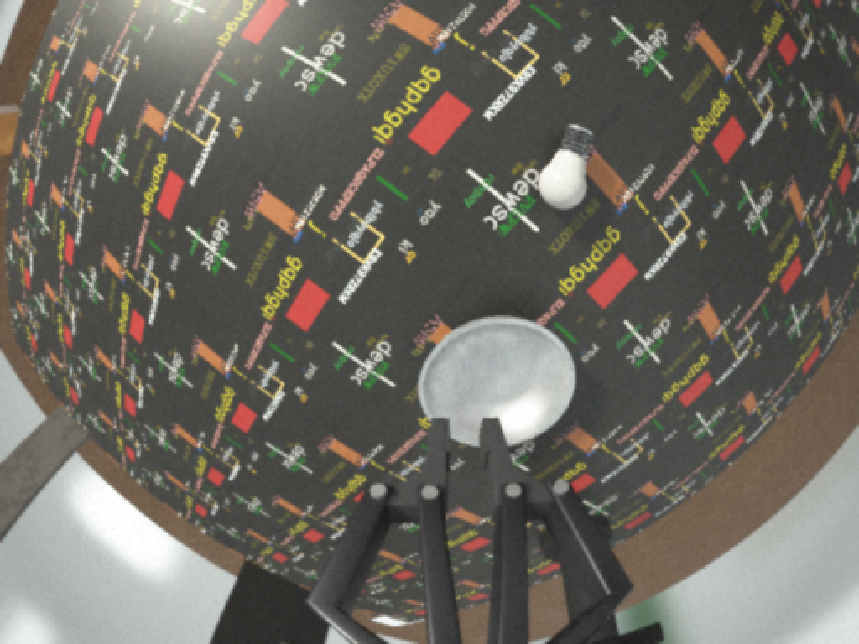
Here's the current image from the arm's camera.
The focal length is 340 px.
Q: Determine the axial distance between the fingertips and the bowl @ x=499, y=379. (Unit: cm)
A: About 9.9 centimetres.
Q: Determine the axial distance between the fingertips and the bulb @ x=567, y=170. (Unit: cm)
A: About 9.2 centimetres.
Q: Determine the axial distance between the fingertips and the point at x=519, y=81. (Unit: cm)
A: About 12.3 centimetres.
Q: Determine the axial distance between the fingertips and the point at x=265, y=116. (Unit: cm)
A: About 12.9 centimetres.
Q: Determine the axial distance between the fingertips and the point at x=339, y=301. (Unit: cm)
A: About 11.4 centimetres.
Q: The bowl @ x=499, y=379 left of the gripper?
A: No
